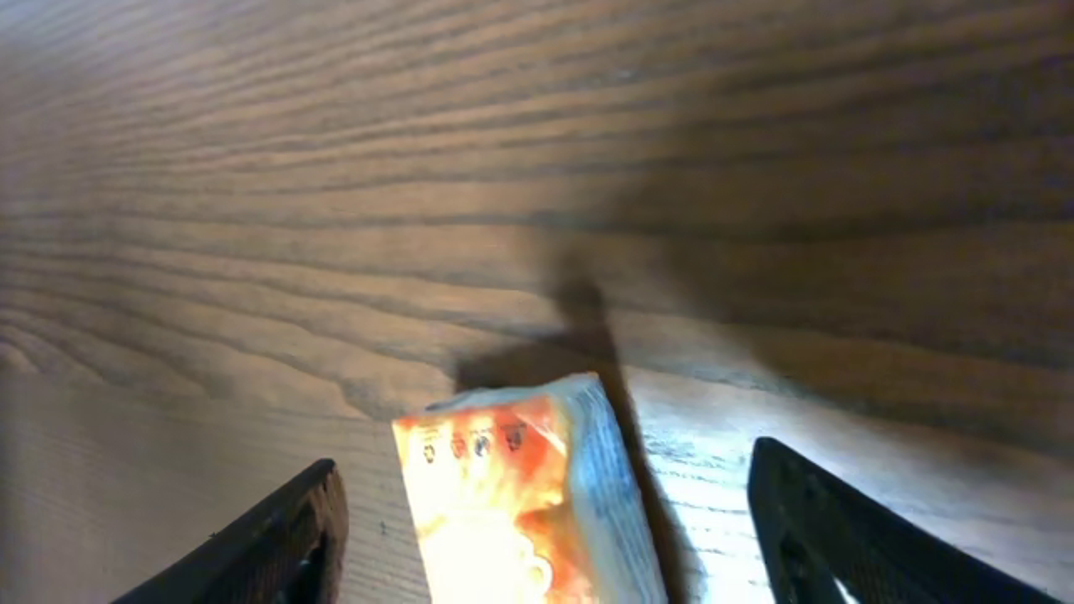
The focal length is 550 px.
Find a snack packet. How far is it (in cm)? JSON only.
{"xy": [524, 495], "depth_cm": 11.0}
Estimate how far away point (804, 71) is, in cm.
11.0
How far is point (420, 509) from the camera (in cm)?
12.3
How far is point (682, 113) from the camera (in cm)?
12.2
